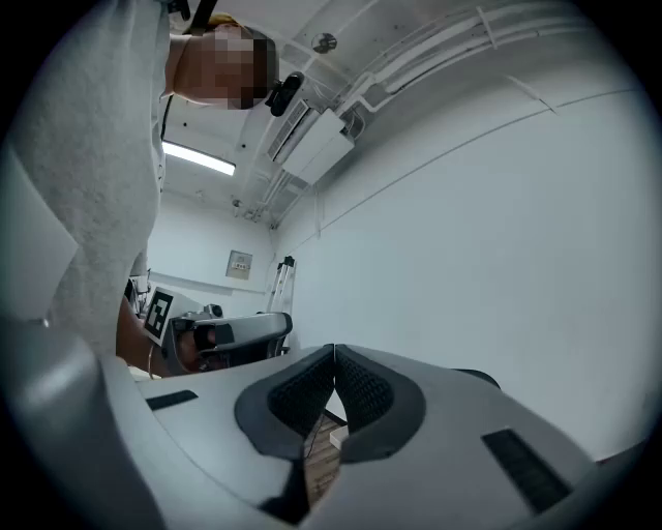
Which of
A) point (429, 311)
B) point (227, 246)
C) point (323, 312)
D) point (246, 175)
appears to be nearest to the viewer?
point (429, 311)

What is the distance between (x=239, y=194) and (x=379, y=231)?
2.581 metres

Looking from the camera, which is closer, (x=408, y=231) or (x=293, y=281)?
(x=408, y=231)

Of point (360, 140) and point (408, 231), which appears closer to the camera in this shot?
point (408, 231)

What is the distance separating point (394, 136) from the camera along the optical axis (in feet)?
4.221

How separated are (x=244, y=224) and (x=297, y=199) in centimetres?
131.9

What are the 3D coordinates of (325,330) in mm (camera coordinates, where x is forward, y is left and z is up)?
(1409, 71, -632)

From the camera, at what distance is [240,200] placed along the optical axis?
247.8 cm

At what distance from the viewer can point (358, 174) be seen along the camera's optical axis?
159.8cm

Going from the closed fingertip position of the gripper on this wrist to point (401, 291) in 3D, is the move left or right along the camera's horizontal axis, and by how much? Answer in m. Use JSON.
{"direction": "right", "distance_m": 0.450}

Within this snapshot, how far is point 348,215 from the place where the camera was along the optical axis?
1.565 metres

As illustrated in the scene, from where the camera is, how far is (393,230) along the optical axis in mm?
1104

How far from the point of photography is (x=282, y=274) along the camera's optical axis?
2.079 m

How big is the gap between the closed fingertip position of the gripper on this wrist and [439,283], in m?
0.904

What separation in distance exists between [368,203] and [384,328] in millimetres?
1070

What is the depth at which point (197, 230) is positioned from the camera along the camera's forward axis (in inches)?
92.50

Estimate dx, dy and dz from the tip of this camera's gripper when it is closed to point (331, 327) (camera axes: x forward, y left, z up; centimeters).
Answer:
(125.6, 0.5, -52.7)

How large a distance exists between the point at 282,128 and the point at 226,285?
2567 millimetres

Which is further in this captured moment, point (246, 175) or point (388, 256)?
point (246, 175)

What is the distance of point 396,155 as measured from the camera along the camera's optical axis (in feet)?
4.012

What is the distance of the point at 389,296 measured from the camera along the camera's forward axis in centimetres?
101.0

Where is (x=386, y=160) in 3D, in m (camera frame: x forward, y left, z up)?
(1.311, -0.518, 0.998)

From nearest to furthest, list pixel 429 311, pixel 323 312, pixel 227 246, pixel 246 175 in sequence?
pixel 429 311 → pixel 323 312 → pixel 246 175 → pixel 227 246

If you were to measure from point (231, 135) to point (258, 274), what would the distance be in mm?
2399

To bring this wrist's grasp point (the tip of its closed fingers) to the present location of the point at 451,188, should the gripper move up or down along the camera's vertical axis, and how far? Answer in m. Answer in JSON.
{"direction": "up", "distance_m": 0.533}

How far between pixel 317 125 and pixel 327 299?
5.872 feet

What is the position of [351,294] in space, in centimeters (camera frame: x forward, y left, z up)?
(128.3, -15.3, -25.5)
